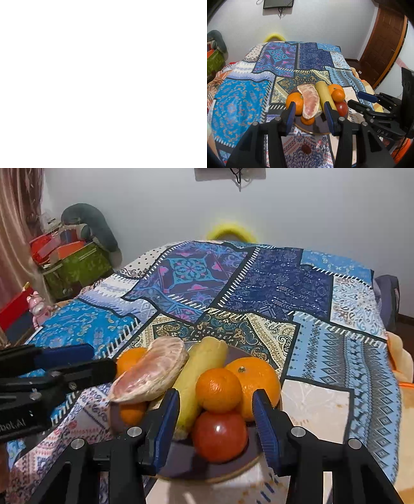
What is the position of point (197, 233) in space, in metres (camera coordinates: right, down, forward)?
(-0.067, -0.667, 1.159)

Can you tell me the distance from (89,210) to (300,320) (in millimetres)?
1545

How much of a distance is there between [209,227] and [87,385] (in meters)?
1.24

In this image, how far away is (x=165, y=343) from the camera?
215 mm

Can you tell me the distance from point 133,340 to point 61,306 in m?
0.81

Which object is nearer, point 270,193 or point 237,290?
point 237,290

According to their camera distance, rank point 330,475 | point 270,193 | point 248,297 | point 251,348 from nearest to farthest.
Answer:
point 330,475
point 251,348
point 248,297
point 270,193

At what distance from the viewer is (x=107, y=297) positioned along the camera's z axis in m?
0.40

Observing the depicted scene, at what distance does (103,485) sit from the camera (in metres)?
0.14

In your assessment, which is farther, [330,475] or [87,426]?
[87,426]

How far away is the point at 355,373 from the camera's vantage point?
206 mm

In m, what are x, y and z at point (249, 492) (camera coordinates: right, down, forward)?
(0.037, 0.142, 0.134)

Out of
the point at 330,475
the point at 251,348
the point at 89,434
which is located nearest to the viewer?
the point at 330,475

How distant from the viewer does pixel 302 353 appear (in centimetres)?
25.8

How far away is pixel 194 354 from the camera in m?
0.20

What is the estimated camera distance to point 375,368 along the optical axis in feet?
0.68

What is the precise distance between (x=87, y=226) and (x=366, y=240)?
1.88 metres

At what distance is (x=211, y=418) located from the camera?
0.15 m

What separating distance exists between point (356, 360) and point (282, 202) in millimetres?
1049

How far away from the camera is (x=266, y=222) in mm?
996

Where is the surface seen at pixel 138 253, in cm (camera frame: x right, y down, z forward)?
(-52.3, -63.8, 136.3)

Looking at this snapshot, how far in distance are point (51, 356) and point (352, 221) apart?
1369 mm

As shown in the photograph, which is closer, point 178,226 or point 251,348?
point 251,348
